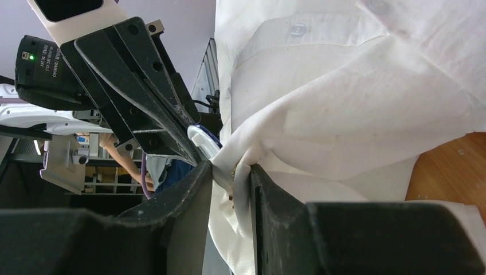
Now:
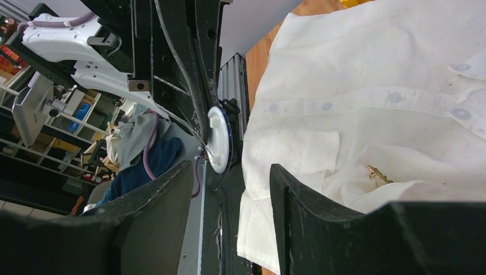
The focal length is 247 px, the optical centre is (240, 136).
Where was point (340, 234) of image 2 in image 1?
on the gripper
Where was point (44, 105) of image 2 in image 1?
[72, 156]
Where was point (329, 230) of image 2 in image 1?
on the gripper
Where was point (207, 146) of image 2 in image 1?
moved
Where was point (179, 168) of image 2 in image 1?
on the gripper
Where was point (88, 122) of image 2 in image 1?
hidden
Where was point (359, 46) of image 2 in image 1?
out of view
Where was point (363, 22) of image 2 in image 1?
out of view
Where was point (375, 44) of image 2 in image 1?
out of view
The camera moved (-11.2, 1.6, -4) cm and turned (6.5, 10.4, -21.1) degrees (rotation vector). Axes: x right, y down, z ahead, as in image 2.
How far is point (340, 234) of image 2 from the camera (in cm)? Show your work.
Match in image 1: it moves with the camera, so can't triangulate
Estimated depth ≈ 4.7 cm
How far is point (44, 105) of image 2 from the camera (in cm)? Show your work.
Match in image 1: (72, 156)
Lens distortion: small
With the camera's turn undone = (72, 156) rotated by (-6.5, -10.4, 21.1) degrees = (-4, 108)
Parallax in x = -4 - 44 = -48 px
Pixels from centre = -4 - 240 = -244 px
Depth = (focal length × move right - pixels from centre × move ahead) / parallax = (247 × (-11.2) - (-244) × (-4)) / (-48) = (-2766.4 - 976) / (-48) = -3742.4 / (-48) = 78.0 cm
